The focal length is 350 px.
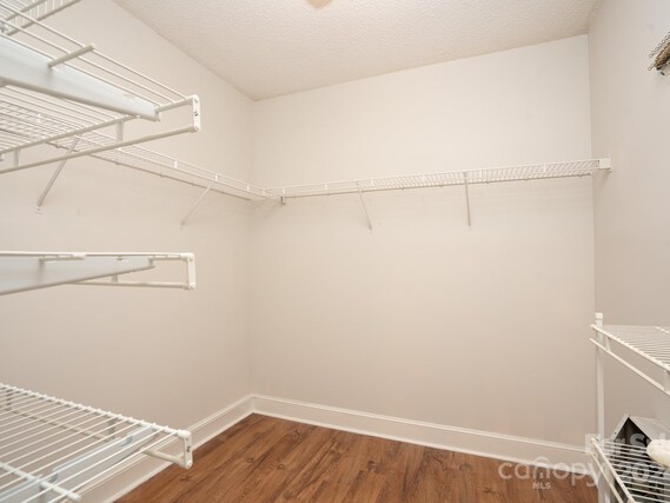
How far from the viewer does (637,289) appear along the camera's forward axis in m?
1.42

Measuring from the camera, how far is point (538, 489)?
1773 millimetres

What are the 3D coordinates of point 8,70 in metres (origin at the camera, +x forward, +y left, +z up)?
(0.51, 0.48, 0.27)

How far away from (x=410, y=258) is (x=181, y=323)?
1471mm

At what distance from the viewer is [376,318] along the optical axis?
2.35 metres

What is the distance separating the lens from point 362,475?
6.20 ft

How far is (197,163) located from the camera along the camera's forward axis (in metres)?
2.20

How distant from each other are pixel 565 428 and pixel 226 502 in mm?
1824

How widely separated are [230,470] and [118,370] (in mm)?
817

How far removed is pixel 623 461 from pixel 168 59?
8.88 ft

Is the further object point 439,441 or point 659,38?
point 439,441

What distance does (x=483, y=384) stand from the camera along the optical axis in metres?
2.10

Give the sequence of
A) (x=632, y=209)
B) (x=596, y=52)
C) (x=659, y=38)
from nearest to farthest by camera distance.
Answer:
(x=659, y=38), (x=632, y=209), (x=596, y=52)

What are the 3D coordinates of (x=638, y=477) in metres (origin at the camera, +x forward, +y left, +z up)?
(0.95, -0.81, -0.61)

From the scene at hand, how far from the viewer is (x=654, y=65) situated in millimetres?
1180

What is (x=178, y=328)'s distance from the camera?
81.2 inches

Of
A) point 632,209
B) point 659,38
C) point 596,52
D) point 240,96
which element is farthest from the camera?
point 240,96

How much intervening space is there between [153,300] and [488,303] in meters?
1.92

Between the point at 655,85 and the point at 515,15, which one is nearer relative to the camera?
the point at 655,85

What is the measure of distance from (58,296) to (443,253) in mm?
2014

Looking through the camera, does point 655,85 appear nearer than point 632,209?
Yes

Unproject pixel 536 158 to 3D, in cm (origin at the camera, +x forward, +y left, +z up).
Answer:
(202, -115, 53)

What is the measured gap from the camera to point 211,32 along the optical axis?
6.35 feet
